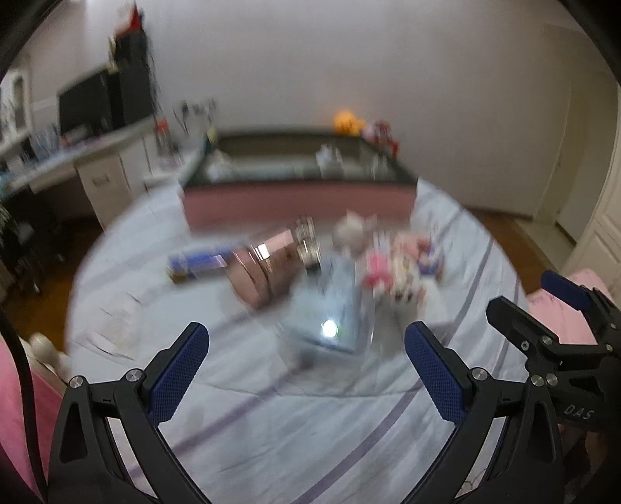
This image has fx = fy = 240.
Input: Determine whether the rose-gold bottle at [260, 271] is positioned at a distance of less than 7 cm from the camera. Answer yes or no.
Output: no
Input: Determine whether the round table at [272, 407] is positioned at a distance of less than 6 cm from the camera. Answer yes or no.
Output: no
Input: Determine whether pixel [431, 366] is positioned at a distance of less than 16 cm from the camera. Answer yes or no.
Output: yes
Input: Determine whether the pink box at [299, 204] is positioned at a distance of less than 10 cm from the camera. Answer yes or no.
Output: no
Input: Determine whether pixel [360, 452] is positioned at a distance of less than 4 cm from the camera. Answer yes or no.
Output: no
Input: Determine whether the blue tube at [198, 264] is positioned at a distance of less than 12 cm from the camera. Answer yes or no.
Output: no
